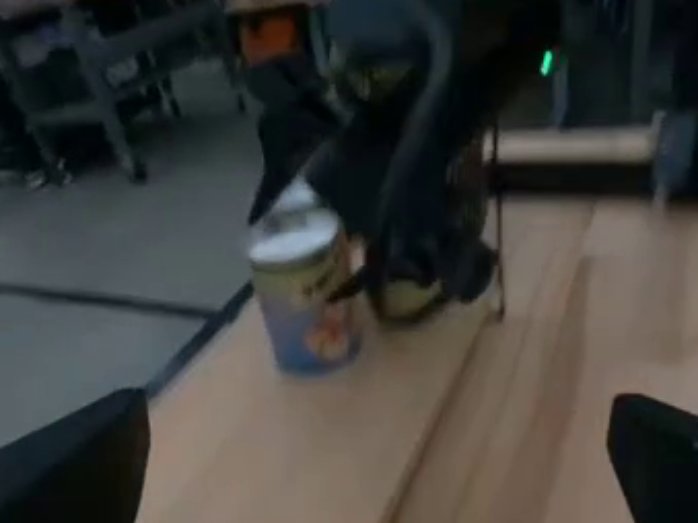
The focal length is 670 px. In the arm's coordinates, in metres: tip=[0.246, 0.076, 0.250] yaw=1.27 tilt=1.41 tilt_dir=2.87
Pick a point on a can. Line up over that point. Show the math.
Can: at (299, 254)
Spot straight below the gripper: below the image
Gap right in the image ≈ -0.051 m
Gap up in the image ≈ 0.307 m
Image right, in the arm's axes = (cos(yaw), sin(yaw)) = (cos(1.27), sin(1.27)) = (0.296, 0.955)
Image up, in the arm's axes = (-sin(yaw), cos(yaw)) = (-0.955, 0.296)
Move = gap right × image right + gap up × image up = -0.051 × (0.296, 0.955) + 0.307 × (-0.955, 0.296) = (-0.308, 0.042) m
Target = tip + move = (0.246, 0.076) + (-0.308, 0.042) = (-0.062, 0.118) m
Distance to move = √((-0.308)² + 0.042²) = 0.311 m
Already lined up (within 0.02 m)? 0.311 ≥ 0.02, so no
